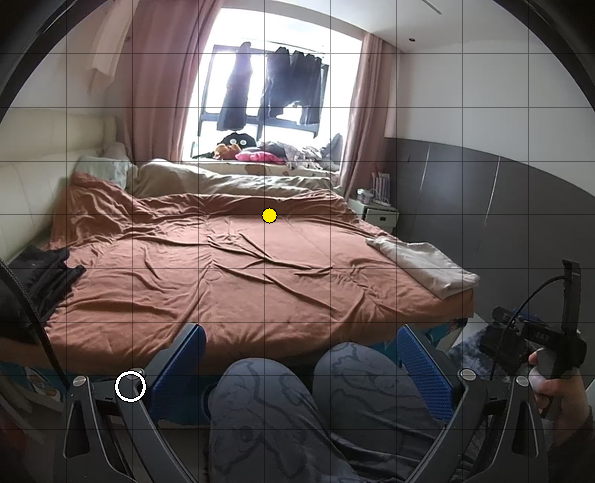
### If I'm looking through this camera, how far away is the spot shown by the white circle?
5.8 centimeters

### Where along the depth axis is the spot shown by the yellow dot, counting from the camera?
108.4 centimeters

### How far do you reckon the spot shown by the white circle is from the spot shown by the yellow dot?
105.9 centimeters

